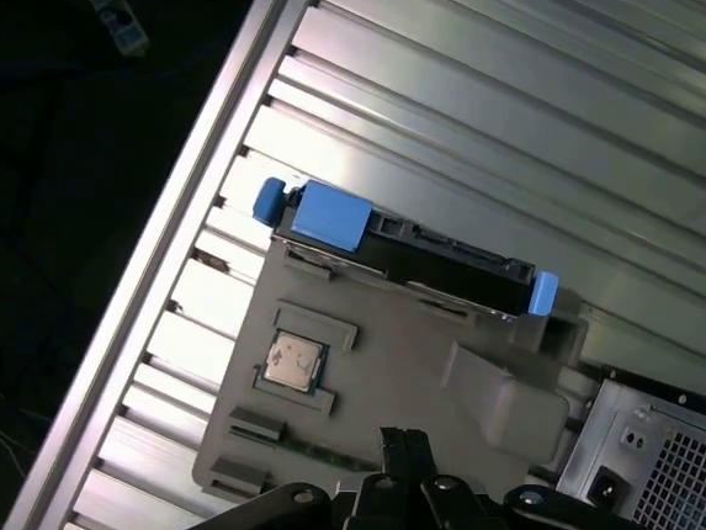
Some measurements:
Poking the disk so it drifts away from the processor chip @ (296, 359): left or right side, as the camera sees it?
left

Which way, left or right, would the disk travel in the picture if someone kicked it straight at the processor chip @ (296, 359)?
left

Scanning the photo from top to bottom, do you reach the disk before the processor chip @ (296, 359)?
yes

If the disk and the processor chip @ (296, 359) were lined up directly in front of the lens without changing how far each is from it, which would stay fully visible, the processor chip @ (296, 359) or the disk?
the disk

